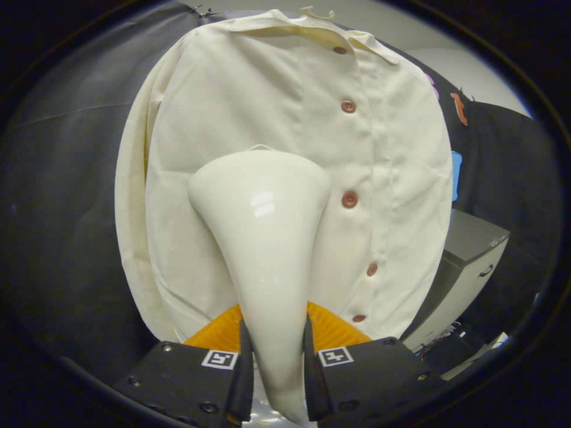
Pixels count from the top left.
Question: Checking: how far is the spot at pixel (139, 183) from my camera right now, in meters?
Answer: 0.153 m

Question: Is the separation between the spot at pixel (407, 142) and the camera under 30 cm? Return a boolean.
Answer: True

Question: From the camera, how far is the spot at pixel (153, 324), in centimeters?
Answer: 17.1 cm

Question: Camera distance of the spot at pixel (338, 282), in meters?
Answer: 0.173 m

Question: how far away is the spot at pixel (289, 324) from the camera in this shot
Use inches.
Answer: 3.7 in

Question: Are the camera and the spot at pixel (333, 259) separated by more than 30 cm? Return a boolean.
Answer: False

